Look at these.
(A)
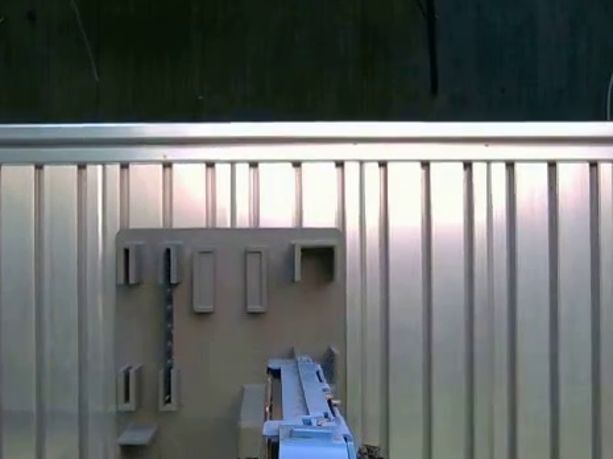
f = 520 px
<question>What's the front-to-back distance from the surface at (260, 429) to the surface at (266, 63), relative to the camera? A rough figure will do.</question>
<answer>Approx. 101 centimetres</answer>
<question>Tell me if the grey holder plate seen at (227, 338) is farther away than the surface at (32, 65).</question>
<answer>No</answer>
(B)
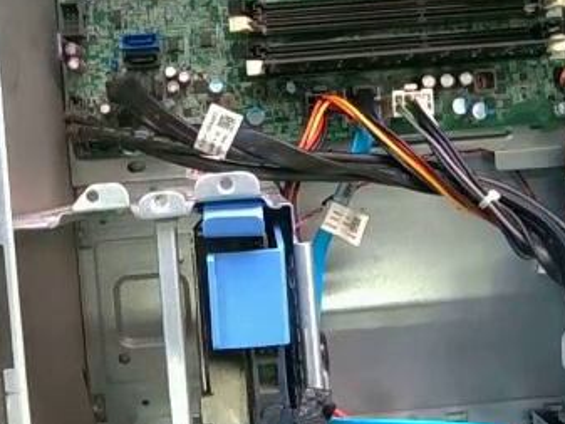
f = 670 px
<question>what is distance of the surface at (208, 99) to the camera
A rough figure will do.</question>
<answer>Approx. 31 centimetres</answer>
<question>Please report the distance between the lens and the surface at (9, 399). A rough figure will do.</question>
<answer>Approx. 17 centimetres</answer>
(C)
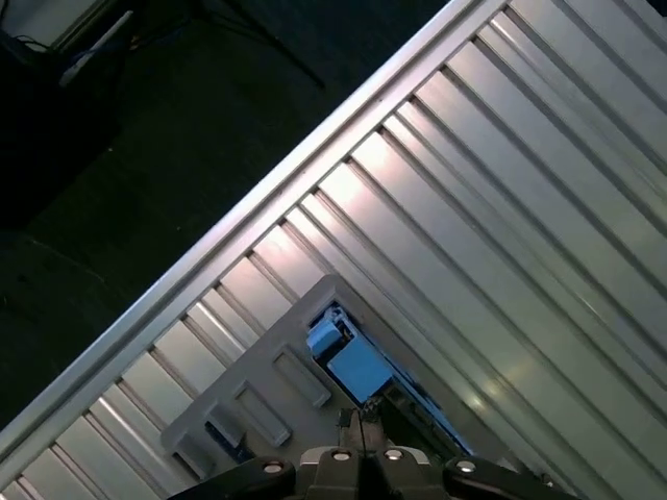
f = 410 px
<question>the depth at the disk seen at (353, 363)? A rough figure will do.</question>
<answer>Approx. 20 centimetres</answer>
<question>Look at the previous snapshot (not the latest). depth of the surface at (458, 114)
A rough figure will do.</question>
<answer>Approx. 32 centimetres</answer>
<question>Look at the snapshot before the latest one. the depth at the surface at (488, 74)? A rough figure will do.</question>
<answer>Approx. 32 centimetres</answer>
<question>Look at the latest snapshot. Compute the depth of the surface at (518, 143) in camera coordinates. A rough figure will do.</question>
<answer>Approx. 36 centimetres</answer>
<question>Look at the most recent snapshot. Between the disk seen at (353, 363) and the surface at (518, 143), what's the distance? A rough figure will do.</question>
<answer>Approx. 27 centimetres</answer>
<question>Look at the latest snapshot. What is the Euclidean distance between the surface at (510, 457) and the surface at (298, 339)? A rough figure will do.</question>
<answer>Approx. 21 centimetres</answer>
